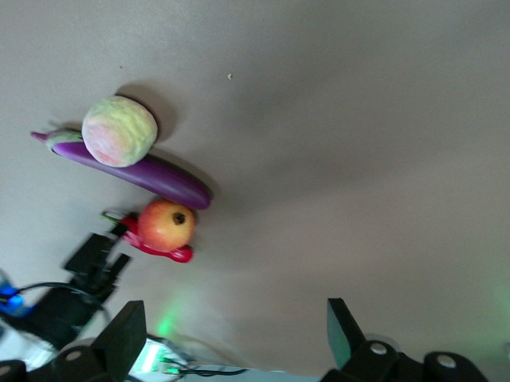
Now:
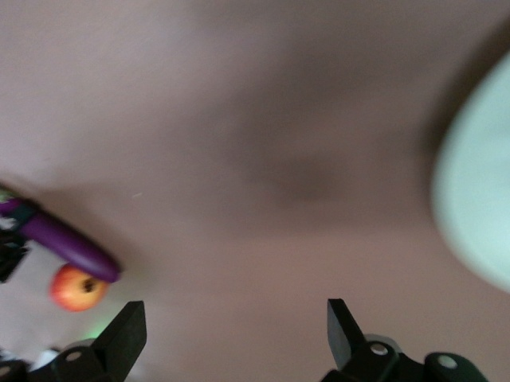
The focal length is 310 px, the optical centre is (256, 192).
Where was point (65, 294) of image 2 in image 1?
[156, 229]
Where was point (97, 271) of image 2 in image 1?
[188, 195]
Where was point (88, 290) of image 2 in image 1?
[179, 221]
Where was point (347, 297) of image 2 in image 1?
[497, 136]
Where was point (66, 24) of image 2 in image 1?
out of view
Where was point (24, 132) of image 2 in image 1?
[96, 36]
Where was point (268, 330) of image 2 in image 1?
[384, 225]
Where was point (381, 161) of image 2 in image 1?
out of view
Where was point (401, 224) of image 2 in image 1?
out of view
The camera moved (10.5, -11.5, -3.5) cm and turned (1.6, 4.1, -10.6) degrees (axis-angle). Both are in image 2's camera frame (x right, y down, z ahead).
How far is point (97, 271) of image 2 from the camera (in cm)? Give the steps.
Same point in image 1: (188, 195)
Lens distortion: small
Without the rotation = (188, 195) rotated by (-1.6, -4.1, 10.6) degrees = (164, 189)
Shift in y = 189 - 271 = -82 px
Pixels from centre = 189 - 192 = -3 px
Depth = (focal length * move down - pixels from centre * move ahead) / shift = (310 * (-11.5) - (-3) * (-3.5)) / (-82) = (-3565 - 10.5) / (-82) = -3575.5 / (-82) = 43.6 cm
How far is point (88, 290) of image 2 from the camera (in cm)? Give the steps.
Same point in image 1: (179, 221)
Lens distortion: small
Without the rotation = (179, 221) rotated by (-1.6, -4.1, 10.6) degrees = (150, 213)
Shift in y = 213 - 290 = -77 px
Pixels from centre = 213 - 192 = 21 px
Depth = (focal length * move down - pixels from centre * move ahead) / shift = (310 * (-11.5) - 21 * (-3.5)) / (-77) = (-3565 - (-73.5)) / (-77) = -3491.5 / (-77) = 45.3 cm
